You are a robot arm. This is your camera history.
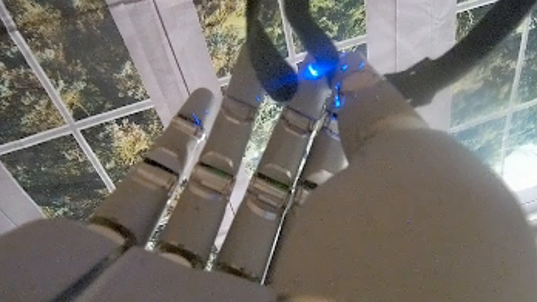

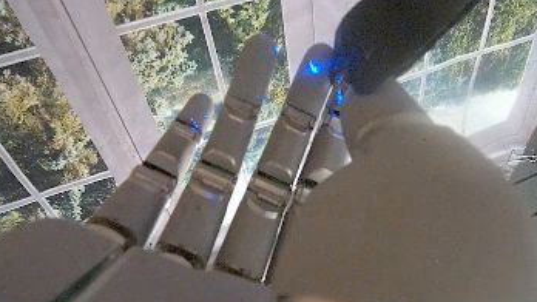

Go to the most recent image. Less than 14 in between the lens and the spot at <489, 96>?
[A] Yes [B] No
B
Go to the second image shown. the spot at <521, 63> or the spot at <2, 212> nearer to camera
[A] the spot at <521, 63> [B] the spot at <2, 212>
B
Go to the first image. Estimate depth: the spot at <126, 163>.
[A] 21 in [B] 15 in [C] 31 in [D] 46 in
A
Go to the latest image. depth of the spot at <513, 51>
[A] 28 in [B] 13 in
A
